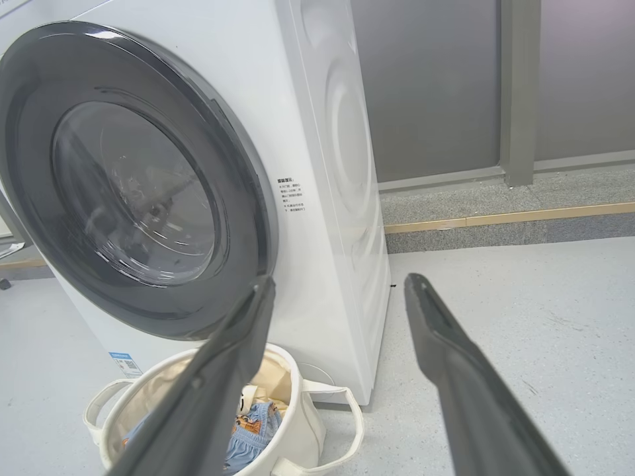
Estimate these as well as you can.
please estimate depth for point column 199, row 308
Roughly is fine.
55 cm
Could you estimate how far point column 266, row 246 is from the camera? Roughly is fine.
46 cm
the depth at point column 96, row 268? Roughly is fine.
61 cm
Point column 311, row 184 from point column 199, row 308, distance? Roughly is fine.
29 cm
